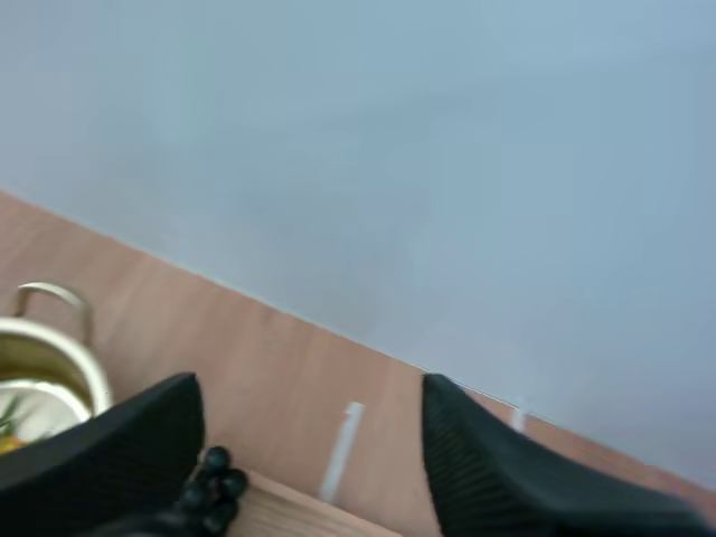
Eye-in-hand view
The spot at pixel (572, 375) closer than 750 mm to the lens? Answer: yep
Work out how far the spot at pixel (138, 188) is from the camera's viewpoint. Give it in mm. Just the number. Answer: 351
Give the depth of the spot at pixel (693, 198) relative to the camera. Give it in mm. Just the number. Answer: 211
Which one is farther, camera-wise: the spot at pixel (521, 425) or the spot at pixel (340, 39)? Answer: spot at pixel (521, 425)
Estimate the distance from the camera to the spot at pixel (691, 366). Give it in mm. Just the number. Answer: 312
Tell me the distance from the viewpoint to the spot at pixel (120, 113). Give it in mm. Just the number. Answer: 288
Judging from the image, how far is the spot at pixel (521, 425) from the spot at pixel (572, 375) in mm? Just the number. Answer: 95
Please give distance of the spot at pixel (691, 366) from the spot at pixel (693, 198). Give it in mm. Just the number. Answer: 165
